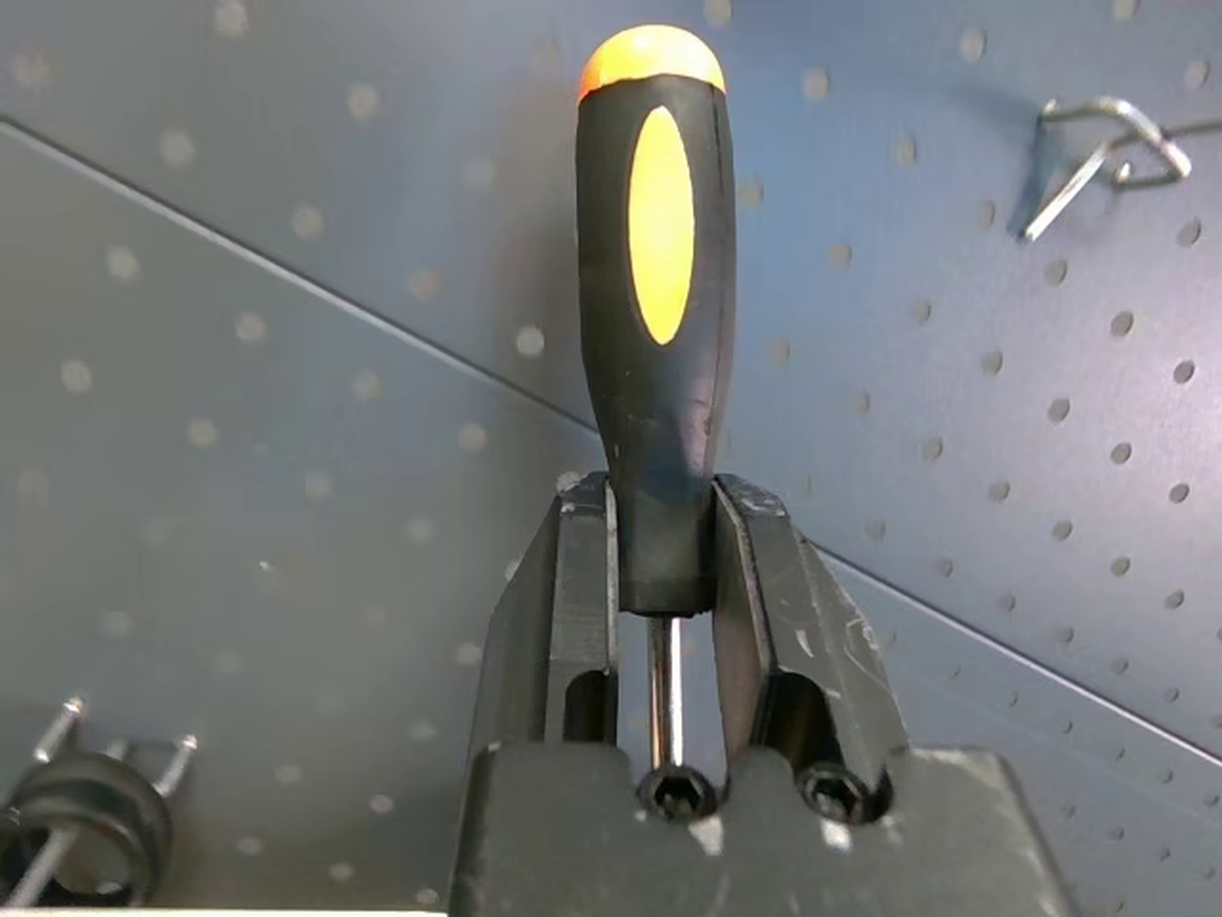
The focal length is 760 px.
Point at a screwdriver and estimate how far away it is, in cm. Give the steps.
Position in the image: (653, 287)
Opposite edges: (590, 396), (724, 396)
Apparent size = 724 - 590 = 134 px
Physical size ≈ 2.1 cm
Distance = focal length · physical size / apparent size = 760 · 2.1 / 134 = 11.9 cm
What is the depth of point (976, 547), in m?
0.196
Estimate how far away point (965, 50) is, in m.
0.154
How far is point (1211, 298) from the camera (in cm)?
18.3
